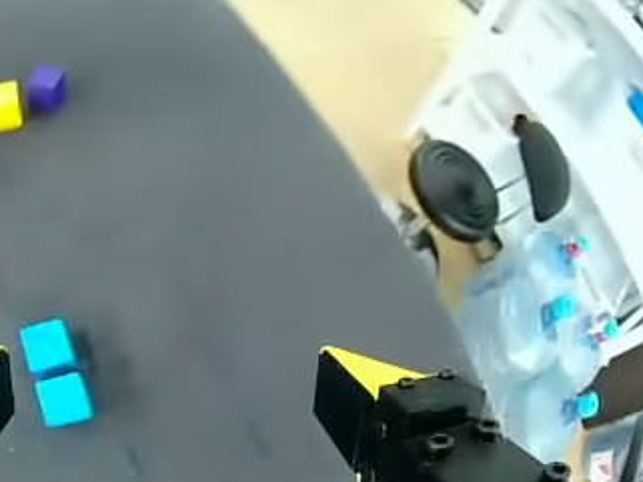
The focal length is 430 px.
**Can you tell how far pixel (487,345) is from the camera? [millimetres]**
roughly 1006 millimetres

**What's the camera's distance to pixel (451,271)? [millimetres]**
roughly 1456 millimetres

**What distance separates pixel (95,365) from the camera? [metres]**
roughly 0.256 metres

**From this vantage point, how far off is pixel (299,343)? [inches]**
roughly 12.9 inches

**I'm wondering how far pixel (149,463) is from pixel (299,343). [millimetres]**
roughly 145 millimetres

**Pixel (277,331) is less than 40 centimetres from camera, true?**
yes

